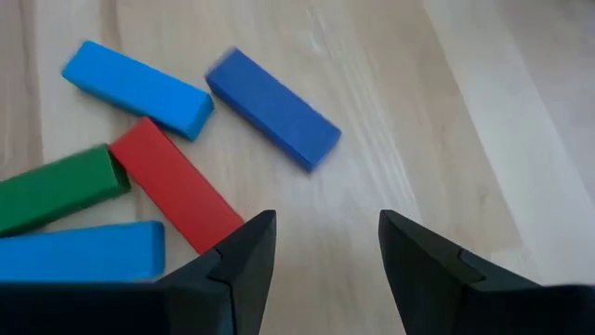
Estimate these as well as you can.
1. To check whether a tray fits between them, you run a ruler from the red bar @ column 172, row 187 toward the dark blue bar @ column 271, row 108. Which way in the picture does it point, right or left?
right
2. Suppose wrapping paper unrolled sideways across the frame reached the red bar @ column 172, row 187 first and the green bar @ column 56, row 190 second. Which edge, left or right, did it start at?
right
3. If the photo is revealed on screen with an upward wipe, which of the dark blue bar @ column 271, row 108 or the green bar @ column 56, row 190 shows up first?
the green bar
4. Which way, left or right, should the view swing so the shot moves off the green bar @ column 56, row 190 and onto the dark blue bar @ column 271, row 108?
right
